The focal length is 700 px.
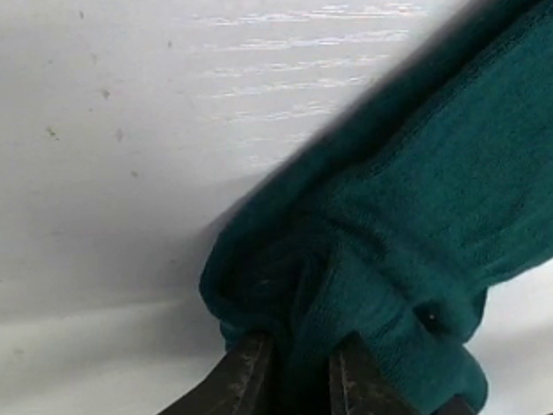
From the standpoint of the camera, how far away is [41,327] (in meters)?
0.143

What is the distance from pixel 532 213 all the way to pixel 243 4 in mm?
88

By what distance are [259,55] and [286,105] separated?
0.012 meters

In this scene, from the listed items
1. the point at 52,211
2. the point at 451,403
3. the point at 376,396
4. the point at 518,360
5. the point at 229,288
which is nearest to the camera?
the point at 376,396

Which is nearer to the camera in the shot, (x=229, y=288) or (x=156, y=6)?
(x=156, y=6)

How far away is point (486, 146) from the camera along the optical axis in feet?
0.462

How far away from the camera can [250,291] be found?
143mm

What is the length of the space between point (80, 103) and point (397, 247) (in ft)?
0.231

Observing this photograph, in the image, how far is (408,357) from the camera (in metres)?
0.155

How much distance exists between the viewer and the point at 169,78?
0.371 ft

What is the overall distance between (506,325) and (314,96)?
0.130 m

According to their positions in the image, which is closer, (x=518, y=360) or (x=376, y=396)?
(x=376, y=396)

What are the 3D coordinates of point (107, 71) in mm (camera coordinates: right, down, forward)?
(-25, -20, 109)

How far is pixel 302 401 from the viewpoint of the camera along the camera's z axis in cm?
13.7

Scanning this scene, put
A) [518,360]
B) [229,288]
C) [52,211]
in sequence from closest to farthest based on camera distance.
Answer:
[52,211] < [229,288] < [518,360]

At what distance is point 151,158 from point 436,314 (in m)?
0.082

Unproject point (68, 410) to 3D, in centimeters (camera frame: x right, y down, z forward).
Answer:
(-5.0, 4.9, 16.6)

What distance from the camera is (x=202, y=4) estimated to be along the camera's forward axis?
10.6cm

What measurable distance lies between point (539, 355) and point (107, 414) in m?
0.160

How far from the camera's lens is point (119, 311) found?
0.148m

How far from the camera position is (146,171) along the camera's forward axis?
0.125 meters

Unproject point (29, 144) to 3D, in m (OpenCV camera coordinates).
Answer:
(-0.038, -0.010, 0.113)

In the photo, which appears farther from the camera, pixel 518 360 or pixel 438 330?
pixel 518 360
